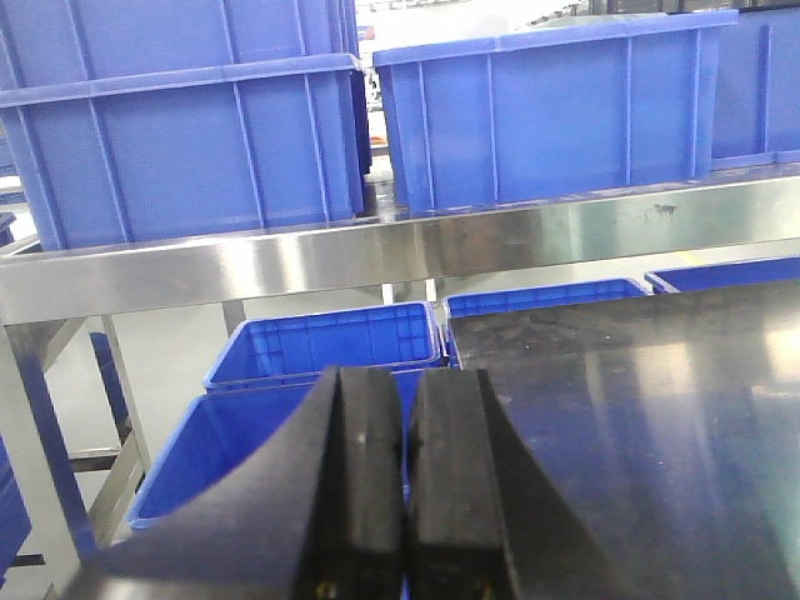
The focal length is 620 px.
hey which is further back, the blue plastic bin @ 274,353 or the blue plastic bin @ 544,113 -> The more distant is the blue plastic bin @ 274,353.
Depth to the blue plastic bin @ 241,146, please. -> Estimated at 59.7 cm.
